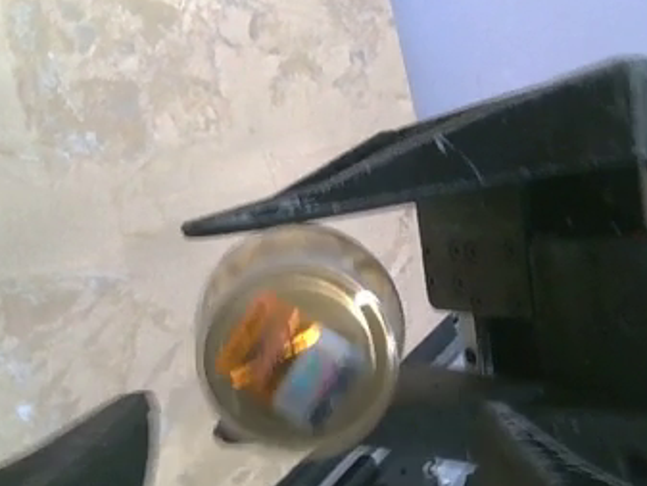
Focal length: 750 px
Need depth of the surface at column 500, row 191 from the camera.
0.209 m

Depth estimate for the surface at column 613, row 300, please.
0.180 m

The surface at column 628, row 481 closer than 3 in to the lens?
no

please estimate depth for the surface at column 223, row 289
0.149 m

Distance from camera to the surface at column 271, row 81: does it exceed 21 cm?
yes

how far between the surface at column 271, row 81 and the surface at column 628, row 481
0.387 m

